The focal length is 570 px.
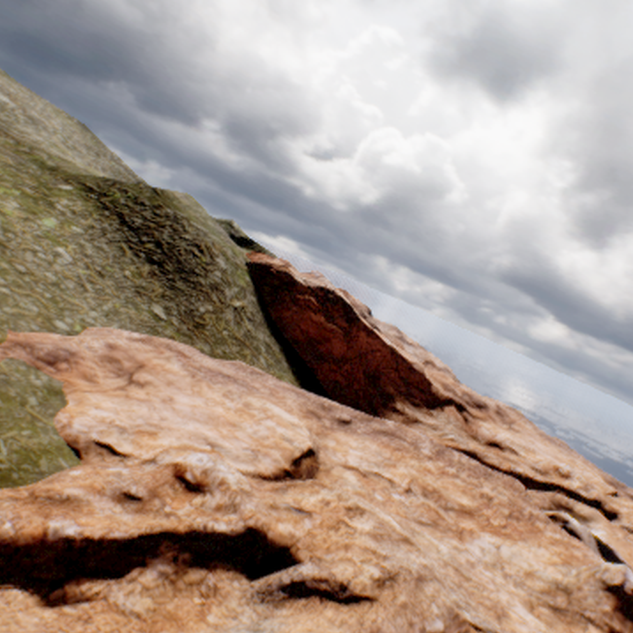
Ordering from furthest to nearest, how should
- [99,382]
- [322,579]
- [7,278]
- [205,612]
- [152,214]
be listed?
[152,214] → [7,278] → [99,382] → [322,579] → [205,612]

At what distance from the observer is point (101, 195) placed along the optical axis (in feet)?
162

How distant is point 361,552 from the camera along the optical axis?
22089mm

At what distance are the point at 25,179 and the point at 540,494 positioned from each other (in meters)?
47.2

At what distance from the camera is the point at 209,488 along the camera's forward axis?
23.0 metres

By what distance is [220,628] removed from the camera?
18.4 m

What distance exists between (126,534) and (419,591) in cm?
1052

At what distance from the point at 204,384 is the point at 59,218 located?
1923 cm

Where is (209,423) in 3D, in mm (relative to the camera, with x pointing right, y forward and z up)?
(-5426, 30033, -5369)

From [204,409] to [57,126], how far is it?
194ft

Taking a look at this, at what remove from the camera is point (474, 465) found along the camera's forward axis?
42030mm

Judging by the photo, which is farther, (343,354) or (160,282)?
(343,354)

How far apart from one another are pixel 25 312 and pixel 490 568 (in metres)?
28.1

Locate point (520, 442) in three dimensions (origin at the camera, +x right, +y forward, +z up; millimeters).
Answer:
(22269, 61959, -13511)

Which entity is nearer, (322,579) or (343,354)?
(322,579)

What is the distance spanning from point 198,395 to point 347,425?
12.4 meters

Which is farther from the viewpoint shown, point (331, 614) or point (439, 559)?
point (439, 559)

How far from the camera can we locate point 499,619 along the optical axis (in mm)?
24555

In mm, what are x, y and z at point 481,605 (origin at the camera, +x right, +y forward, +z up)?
(7182, 25347, -12329)

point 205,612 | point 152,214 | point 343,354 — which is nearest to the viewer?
point 205,612

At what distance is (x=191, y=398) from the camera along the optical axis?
31.8 meters

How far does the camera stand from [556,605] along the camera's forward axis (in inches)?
1183

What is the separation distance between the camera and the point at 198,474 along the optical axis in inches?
925
